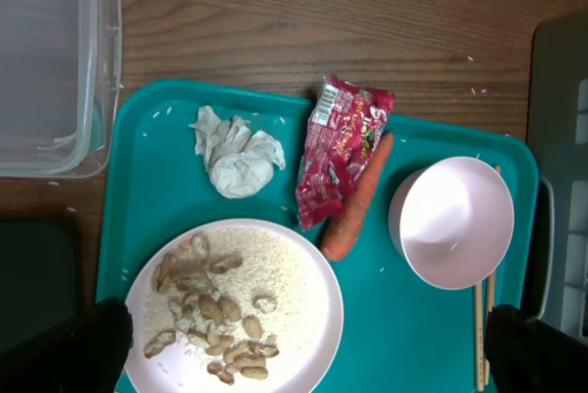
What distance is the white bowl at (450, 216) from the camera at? Roughly 381 mm from the viewpoint.
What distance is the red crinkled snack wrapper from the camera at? Roughly 318 mm from the viewpoint.
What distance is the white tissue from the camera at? Roughly 298 mm from the viewpoint.
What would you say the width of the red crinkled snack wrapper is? Roughly 57 mm.
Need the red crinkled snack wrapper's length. Maybe 128 mm.
